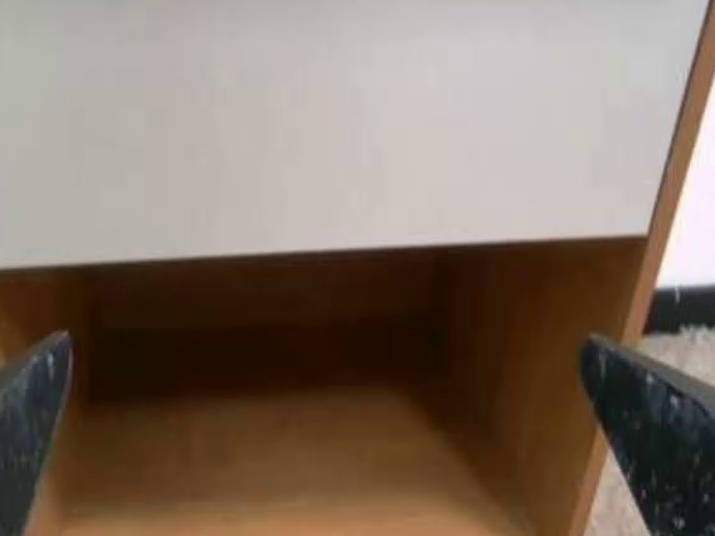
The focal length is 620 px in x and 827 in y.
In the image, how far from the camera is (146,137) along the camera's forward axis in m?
0.280

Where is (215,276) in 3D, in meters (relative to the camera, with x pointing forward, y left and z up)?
(0.650, 0.153, -0.006)

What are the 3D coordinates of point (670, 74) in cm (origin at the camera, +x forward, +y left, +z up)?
(33.0, -15.0, 7.0)

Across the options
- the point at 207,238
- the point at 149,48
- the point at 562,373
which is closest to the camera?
the point at 149,48

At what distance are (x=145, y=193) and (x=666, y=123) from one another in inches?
10.33

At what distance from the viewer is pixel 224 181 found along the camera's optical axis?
299 mm

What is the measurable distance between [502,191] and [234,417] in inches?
12.35

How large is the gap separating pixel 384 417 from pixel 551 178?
0.940ft

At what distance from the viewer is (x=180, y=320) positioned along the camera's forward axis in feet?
2.129

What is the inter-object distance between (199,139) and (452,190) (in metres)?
0.130

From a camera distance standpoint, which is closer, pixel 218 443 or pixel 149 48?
pixel 149 48

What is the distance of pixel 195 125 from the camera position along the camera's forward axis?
0.933ft

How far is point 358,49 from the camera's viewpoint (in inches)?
11.47

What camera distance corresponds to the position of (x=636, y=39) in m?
0.320

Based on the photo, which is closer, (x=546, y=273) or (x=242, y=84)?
(x=242, y=84)

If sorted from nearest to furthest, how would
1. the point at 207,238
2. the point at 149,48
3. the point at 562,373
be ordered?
the point at 149,48 < the point at 207,238 < the point at 562,373

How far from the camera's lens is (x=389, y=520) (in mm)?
484

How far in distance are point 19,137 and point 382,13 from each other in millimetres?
169

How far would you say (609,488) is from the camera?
67.1 cm

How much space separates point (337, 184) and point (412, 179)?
3.8 cm

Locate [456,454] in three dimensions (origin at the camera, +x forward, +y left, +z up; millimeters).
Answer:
(553, -86, -124)

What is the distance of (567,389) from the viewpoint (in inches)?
17.99

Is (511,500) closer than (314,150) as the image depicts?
No
